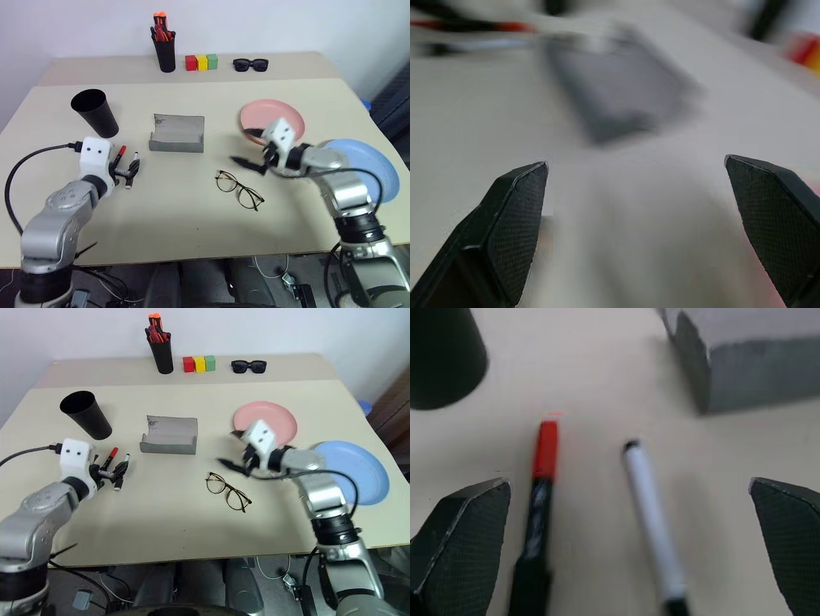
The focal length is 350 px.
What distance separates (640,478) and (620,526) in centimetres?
2.3

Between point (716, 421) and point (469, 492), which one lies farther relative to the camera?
point (716, 421)

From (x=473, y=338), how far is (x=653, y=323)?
0.102 meters

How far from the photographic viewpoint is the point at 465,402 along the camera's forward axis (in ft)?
0.604

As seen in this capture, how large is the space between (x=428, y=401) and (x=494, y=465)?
0.058 m

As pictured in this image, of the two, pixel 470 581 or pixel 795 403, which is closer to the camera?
pixel 470 581

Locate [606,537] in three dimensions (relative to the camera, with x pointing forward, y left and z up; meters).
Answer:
(0.137, 0.003, -0.030)

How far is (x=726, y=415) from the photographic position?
16.6 cm

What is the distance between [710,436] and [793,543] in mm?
84

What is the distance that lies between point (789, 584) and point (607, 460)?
0.090 m

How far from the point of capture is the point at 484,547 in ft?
0.262

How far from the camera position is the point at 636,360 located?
0.625 ft

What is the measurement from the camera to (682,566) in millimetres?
129

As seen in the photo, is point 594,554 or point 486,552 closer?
point 486,552

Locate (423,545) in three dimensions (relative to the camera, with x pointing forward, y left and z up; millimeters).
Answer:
(63, 36, -16)

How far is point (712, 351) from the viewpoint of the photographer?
0.151 meters

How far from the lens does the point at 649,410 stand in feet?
0.560

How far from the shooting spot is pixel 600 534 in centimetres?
13.8

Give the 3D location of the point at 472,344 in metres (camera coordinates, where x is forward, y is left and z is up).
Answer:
(0.178, 0.075, 0.062)

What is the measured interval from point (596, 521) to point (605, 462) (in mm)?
28

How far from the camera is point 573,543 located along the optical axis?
0.449ft
